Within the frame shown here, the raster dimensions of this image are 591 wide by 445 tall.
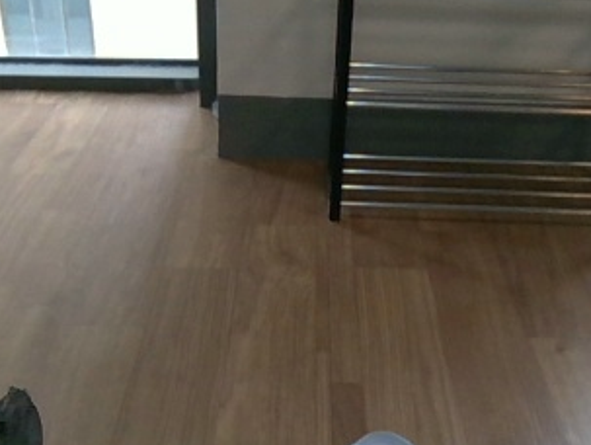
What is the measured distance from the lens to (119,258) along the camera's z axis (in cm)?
107.3

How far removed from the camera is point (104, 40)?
1.921m

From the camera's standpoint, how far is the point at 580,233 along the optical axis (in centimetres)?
114.0

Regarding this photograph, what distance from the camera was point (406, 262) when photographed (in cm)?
106.6

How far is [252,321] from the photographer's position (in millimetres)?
948

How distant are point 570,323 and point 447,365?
0.182 meters

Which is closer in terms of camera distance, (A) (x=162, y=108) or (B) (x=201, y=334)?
(B) (x=201, y=334)

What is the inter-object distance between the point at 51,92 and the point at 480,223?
0.964 m

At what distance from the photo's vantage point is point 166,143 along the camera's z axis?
55.88 inches

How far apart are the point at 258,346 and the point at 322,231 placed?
0.280m

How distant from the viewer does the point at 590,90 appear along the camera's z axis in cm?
129.9

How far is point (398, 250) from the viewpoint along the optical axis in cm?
109.2

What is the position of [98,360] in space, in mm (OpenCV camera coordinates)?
(-225, 158, 882)

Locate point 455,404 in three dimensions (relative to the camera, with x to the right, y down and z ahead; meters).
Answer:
(0.171, 0.196, 0.830)

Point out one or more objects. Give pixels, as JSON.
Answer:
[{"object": "rack", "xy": [496, 86]}]

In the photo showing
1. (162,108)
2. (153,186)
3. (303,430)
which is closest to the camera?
(303,430)

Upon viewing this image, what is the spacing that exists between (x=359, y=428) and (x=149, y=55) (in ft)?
4.457

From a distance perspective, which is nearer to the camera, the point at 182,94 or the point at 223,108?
the point at 223,108
